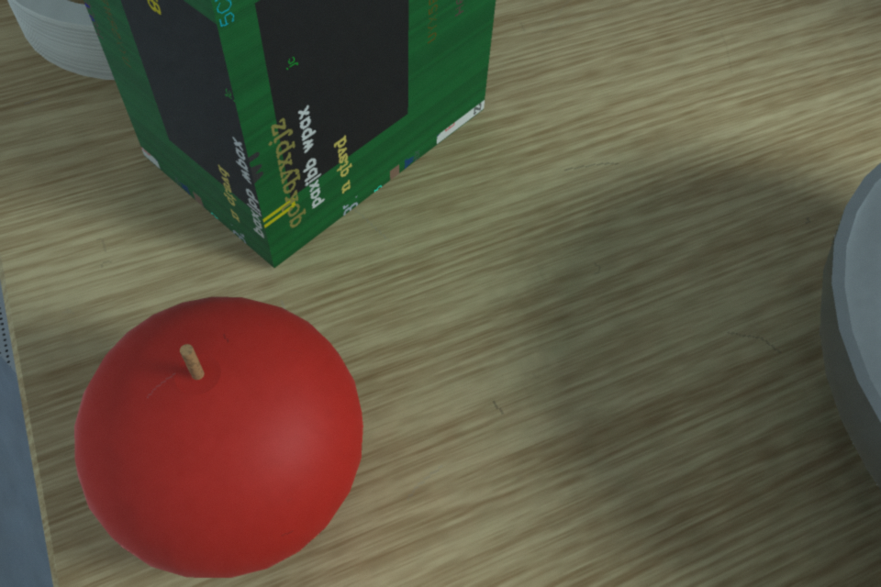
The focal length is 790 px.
- How far does point (79, 21) lie from the point of view of this shot? Tell me briefly.
- I'd say 27.1 cm.
- What's the camera depth reading for point (362, 152)? Tell me briefly.
- About 24.4 cm from the camera.
- Find the distance between point (159, 117) and the camera. Tell me briefly.
- Around 23.5 cm.
- Work out how far point (159, 117) is from point (128, 398). Tell me briefly.
- I'd say 10.7 cm.
- 15 cm: is point (96, 28) farther than that from the camera?
- yes
- What's the depth to point (342, 512)? Tell me briefly.
- The camera is 20.6 cm from point (342, 512).
- Is point (128, 398) more than 10 cm from where the picture was taken?
- yes
- Work out how far point (300, 383) is from the camera's viewpoint. Tell me briefly.
- The depth is 16.6 cm.
